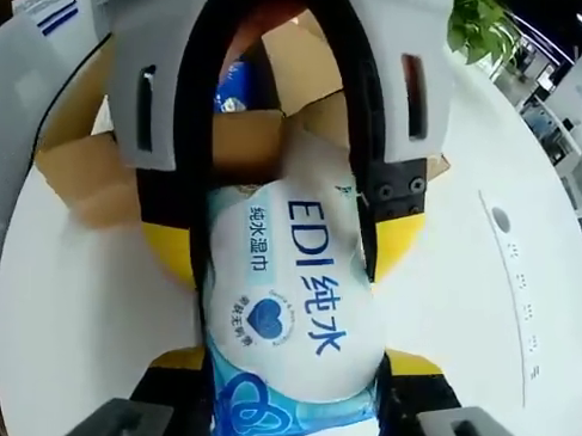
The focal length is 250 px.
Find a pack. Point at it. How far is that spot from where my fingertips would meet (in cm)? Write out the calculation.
Where the fingertips would meet: pixel (316, 335), depth ≈ 12.8 cm
Pack: pixel (285, 306), depth ≈ 9.5 cm
Ahead = object depth - fingertip depth = 9.5 - 12.8 = -3.3 cm
Right of the fingertips ≈ -1.5 cm
Down from the fingertips ≈ -2.7 cm
Distance = √(ahead² + right² + down²) = √((-3.3)² + (-1.5)² + (-2.7)²) = 4.5 cm
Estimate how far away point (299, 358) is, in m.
0.09
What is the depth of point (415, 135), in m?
0.07
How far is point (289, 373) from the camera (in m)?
0.09
